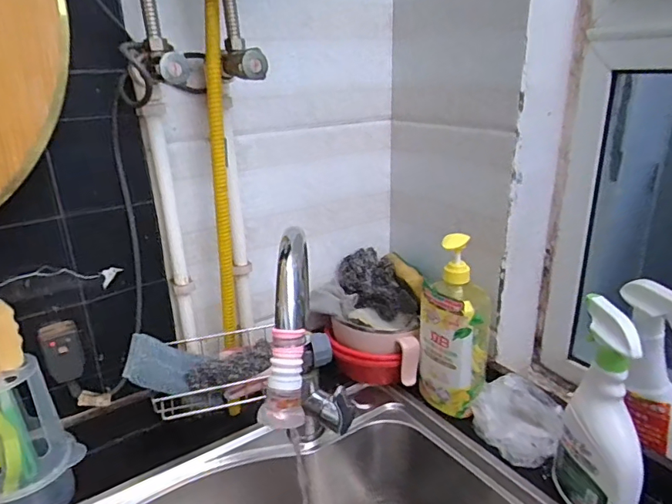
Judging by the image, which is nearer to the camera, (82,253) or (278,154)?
(82,253)

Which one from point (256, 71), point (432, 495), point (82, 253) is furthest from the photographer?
point (432, 495)

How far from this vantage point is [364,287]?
83.6 cm

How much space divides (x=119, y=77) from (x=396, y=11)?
43.5cm

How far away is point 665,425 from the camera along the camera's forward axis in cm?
57.7

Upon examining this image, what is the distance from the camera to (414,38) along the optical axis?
0.768m

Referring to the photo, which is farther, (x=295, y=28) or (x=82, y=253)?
(x=295, y=28)

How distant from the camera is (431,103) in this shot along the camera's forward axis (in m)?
0.769

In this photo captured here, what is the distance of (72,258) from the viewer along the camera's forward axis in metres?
0.623

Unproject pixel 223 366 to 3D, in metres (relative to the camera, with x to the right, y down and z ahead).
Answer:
(-0.130, 0.133, 0.574)

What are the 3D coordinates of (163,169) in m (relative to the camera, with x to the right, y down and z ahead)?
(-0.219, -0.104, 0.630)

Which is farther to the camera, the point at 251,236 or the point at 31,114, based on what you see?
the point at 251,236

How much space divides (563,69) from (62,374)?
762 mm

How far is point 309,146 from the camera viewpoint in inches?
30.65

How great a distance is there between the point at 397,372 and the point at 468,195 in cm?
29.0

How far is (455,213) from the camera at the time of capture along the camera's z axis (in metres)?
0.770

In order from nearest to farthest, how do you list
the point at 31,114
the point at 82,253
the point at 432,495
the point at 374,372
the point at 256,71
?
the point at 31,114
the point at 256,71
the point at 82,253
the point at 432,495
the point at 374,372

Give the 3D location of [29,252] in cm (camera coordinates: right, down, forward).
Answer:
(-36.7, 0.0, 59.3)

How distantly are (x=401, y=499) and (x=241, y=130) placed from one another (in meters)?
0.581

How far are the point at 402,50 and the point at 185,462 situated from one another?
2.287 ft

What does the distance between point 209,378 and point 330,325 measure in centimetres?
28.9

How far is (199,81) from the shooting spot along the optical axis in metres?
0.639

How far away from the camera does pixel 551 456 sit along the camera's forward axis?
2.112 feet
